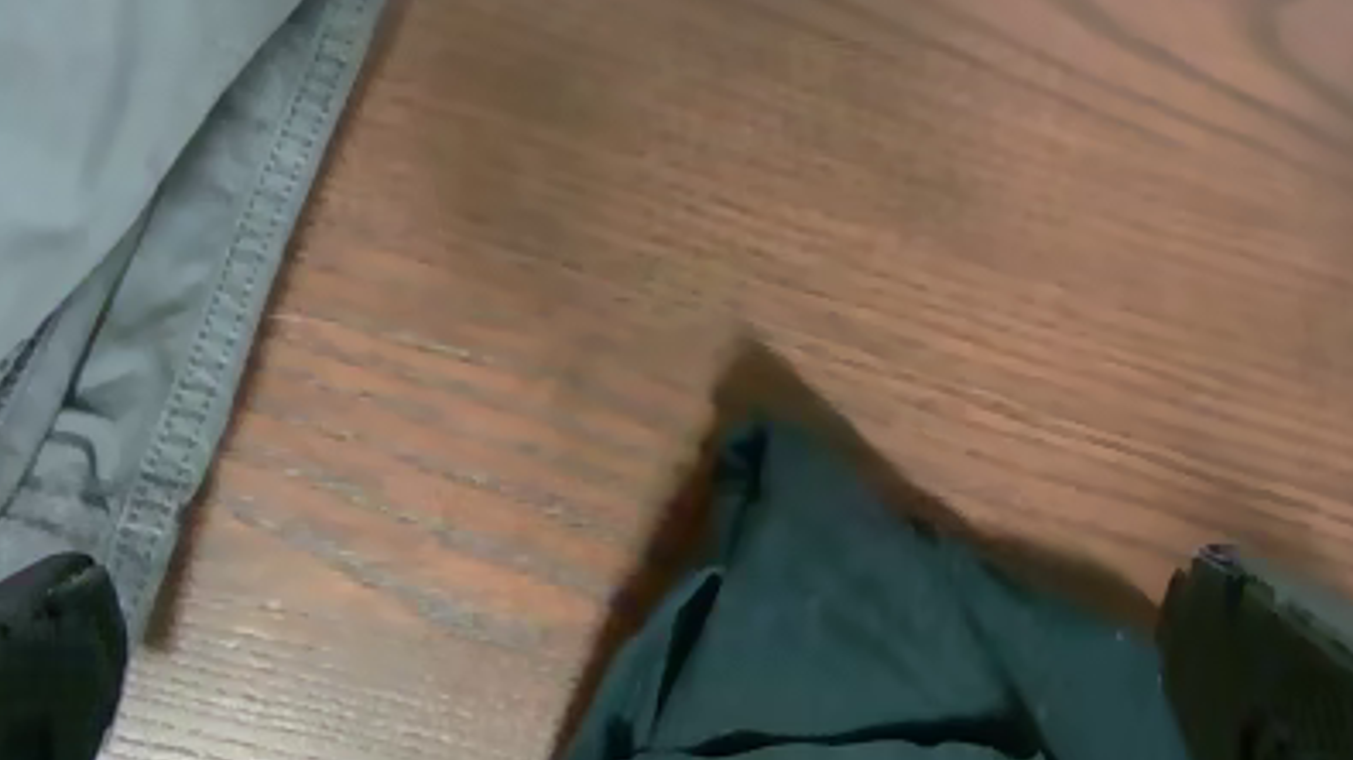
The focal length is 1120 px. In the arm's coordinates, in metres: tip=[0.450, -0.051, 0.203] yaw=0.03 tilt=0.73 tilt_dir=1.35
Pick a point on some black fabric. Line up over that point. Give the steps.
Black fabric: pixel (854, 689)
Spot straight below the gripper: (472, 531)
Offset right in the image ≈ 0.104 m
Offset up in the image ≈ -0.041 m
Image right, in the arm's axes = (cos(yaw), sin(yaw)) = (cos(0.03), sin(0.03)) = (1.000, 0.030)
Image up, in the arm's axes = (-sin(yaw), cos(yaw)) = (-0.030, 1.000)
Move = offset right · image right + offset up · image up = 0.104 · (1.000, 0.030) + (-0.041) · (-0.030, 1.000) = (0.105, -0.038) m
Goal = tip + move = (0.450, -0.051) + (0.105, -0.038) = (0.555, -0.089) m
Distance to move = √(0.105² + (-0.038)²) = 0.112 m
Lined up to begin with (within 0.02 m)? 0.112 ≥ 0.02, so no
